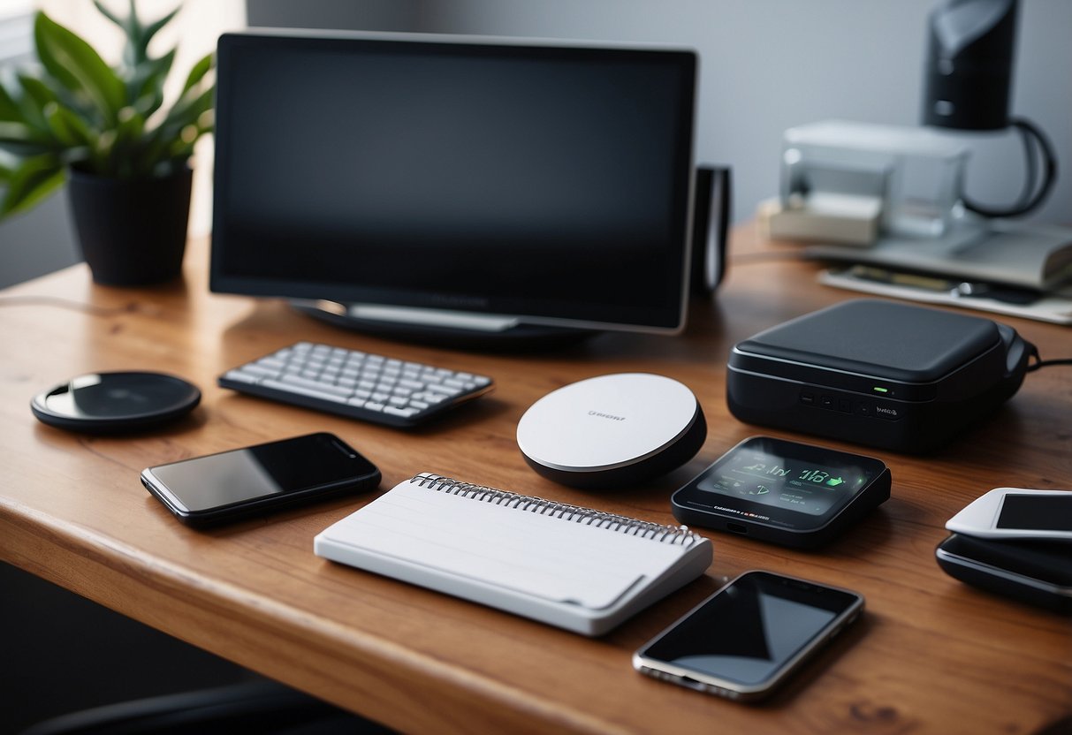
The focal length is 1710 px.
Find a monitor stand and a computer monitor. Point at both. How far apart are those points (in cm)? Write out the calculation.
Monitor stand: pixel (441, 326), depth: about 123.3 cm
Computer monitor: pixel (454, 180), depth: about 123.1 cm
Gap in the image plane: about 10.5 cm
Depth gap = 123.3 - 123.1 = 0.2 cm
Straight-line distance = sqrt(gap in the image plane^2 + depth gap^2) = sqrt(10.5^2 + 0.2^2) = 10.5 cm
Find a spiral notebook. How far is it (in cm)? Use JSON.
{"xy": [516, 551], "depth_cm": 89.4}
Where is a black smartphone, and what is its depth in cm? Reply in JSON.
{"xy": [260, 479], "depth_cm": 98.4}
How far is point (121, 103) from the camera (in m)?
1.349
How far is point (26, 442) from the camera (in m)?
1.064
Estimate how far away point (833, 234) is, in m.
1.432
